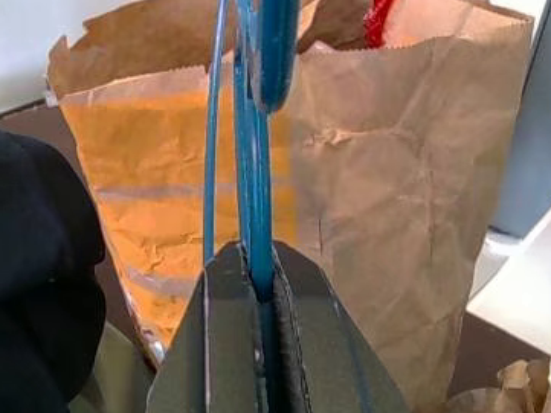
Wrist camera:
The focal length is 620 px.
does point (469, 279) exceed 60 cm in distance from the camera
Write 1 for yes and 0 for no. 0
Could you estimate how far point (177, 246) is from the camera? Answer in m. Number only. 0.23
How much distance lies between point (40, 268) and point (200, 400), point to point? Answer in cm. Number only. 25
